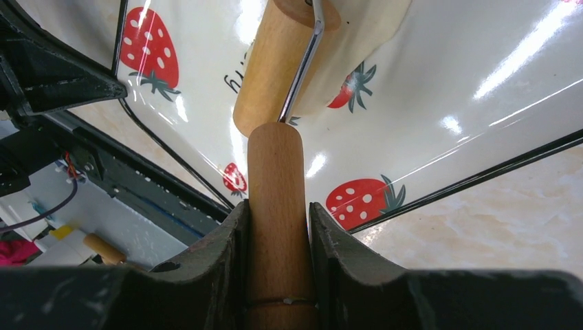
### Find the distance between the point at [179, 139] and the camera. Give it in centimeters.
32.4 centimeters

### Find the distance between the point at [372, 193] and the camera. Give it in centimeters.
24.4 centimeters

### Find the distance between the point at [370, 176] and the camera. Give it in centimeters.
23.4 centimeters

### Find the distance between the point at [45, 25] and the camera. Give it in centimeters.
31.5 centimeters

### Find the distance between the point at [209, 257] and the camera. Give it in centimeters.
8.0 centimeters

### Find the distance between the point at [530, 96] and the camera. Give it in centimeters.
15.7 centimeters

